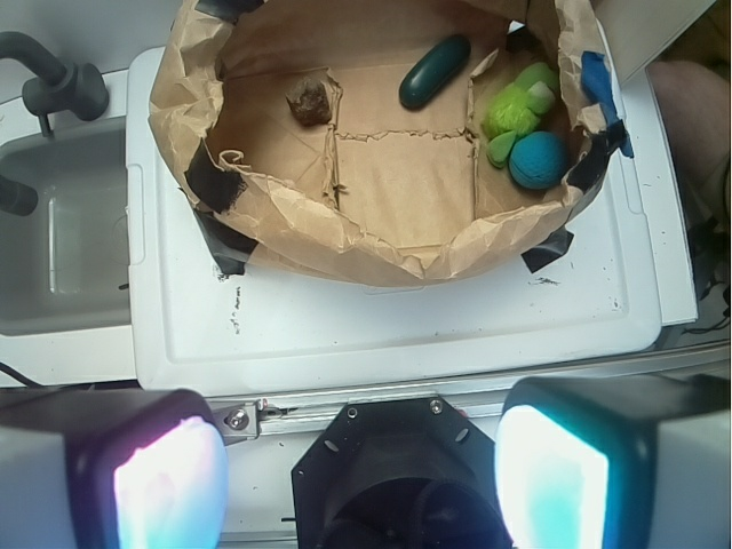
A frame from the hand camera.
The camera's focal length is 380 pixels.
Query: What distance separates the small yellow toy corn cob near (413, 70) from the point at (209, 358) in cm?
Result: I don't see any small yellow toy corn cob in this image.
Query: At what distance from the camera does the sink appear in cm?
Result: It's about 31.0cm away.
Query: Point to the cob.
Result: I don't see the cob anywhere in the frame.
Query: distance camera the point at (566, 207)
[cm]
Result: About 17.0cm.
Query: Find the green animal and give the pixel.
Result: (517, 105)
